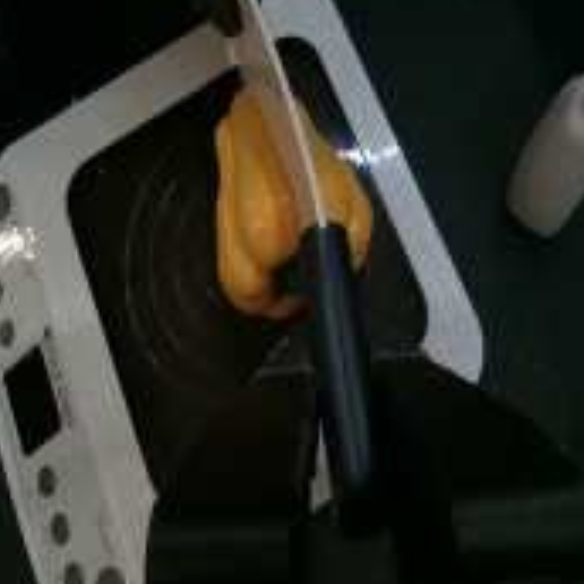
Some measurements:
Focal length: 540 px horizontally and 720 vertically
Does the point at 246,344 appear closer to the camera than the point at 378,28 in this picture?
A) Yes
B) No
A
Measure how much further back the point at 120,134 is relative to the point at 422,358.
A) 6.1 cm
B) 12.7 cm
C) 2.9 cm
B
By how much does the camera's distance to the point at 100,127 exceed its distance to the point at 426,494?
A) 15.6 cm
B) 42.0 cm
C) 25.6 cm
A
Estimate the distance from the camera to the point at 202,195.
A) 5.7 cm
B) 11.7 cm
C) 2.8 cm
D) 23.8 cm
D
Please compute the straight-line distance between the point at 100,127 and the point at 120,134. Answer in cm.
1.0 cm
